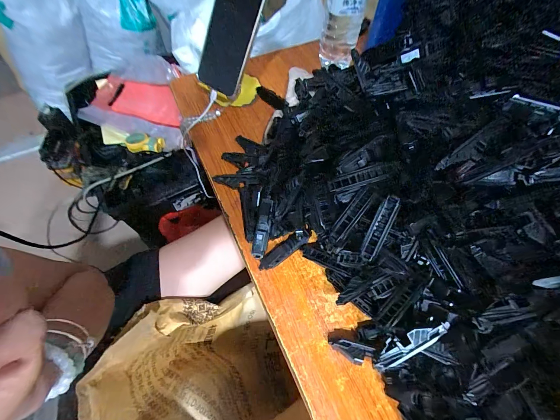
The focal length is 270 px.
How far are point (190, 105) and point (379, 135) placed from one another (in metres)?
0.345

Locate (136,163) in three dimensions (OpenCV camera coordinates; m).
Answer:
(-0.434, -0.141, 0.809)

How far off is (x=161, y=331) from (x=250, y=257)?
0.180 meters

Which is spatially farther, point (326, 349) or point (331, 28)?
point (331, 28)

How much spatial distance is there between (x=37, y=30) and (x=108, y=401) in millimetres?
1251

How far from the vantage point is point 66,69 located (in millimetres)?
1036

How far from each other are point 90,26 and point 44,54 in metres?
0.233

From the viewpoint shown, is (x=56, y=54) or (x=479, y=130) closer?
(x=479, y=130)

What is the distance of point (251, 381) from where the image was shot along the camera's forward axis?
1.989 feet

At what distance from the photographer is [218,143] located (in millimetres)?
431

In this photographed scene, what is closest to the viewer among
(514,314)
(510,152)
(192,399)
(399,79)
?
(514,314)

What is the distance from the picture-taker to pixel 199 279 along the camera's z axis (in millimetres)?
449

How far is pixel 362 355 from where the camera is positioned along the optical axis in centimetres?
28.4

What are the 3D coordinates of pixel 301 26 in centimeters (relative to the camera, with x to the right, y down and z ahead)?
(5.7, -48.5, 70.7)

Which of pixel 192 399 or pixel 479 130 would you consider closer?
pixel 479 130

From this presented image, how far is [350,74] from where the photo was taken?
369 millimetres

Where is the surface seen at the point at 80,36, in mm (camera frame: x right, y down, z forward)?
(-725, -630, 970)

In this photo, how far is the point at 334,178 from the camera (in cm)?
31.4

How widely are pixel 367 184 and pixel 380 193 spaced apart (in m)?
0.018

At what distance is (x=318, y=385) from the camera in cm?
28.6

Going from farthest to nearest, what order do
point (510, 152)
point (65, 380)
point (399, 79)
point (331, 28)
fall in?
1. point (331, 28)
2. point (399, 79)
3. point (510, 152)
4. point (65, 380)

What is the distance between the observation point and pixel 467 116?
0.942 feet

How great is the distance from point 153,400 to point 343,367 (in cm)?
32.7
